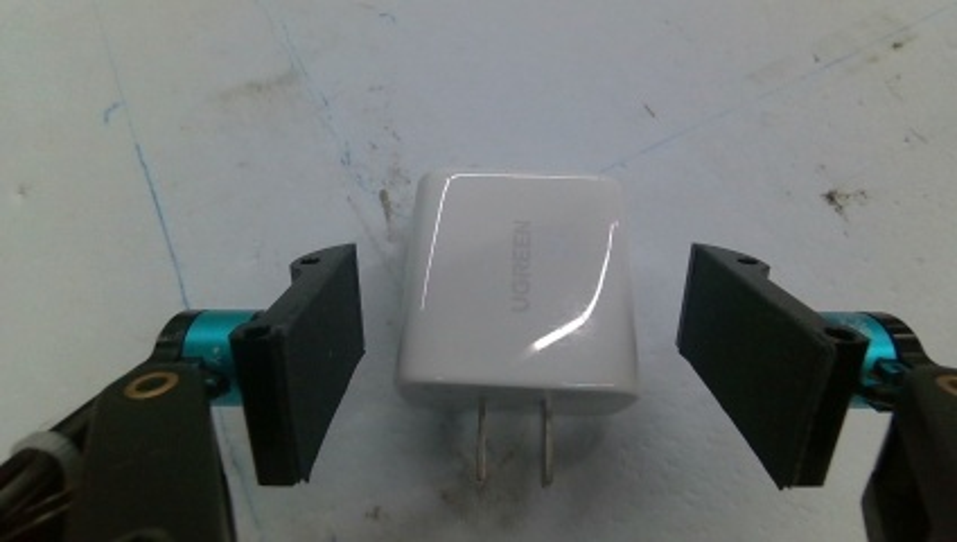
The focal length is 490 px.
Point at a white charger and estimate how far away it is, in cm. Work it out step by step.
Position in the image: (515, 303)
Endpoints: (404, 323), (632, 333)
Apparent span = sqrt((632 - 404)^2 + (333 - 323)^2) = 228 px
Physical span: about 4.3 cm
Distance from the camera = focal length * physical span / apparent span = 490 * 4.3 / 228 = 9.2 cm
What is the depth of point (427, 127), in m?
0.150
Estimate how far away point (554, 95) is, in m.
0.156
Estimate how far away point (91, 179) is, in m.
0.142
